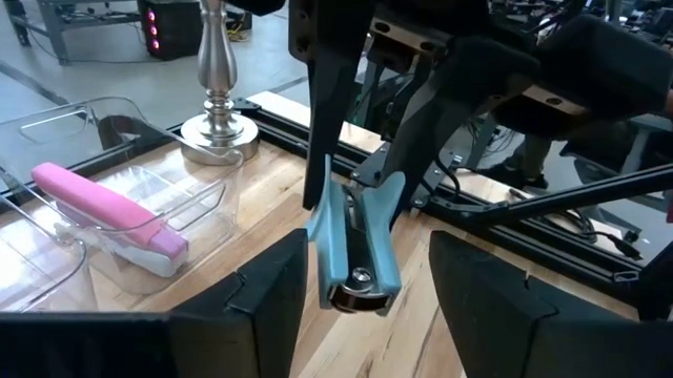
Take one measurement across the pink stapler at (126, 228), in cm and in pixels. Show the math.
Real size ≈ 18.3 cm
Edges: (31, 172), (183, 262)
Size in the image = √((183 - 31)² + (262 - 172)²) = 177 px
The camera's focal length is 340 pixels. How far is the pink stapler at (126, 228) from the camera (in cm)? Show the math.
Distance = focal length × real size / size in the image = 340 × 18.3 / 177 = 35.2 cm
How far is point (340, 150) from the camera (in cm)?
62.8
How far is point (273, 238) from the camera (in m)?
0.446
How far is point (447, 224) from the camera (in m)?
0.523
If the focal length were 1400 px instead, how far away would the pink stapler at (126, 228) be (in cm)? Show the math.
Distance = focal length × real size / size in the image = 1400 × 18.3 / 177 = 144.7 cm
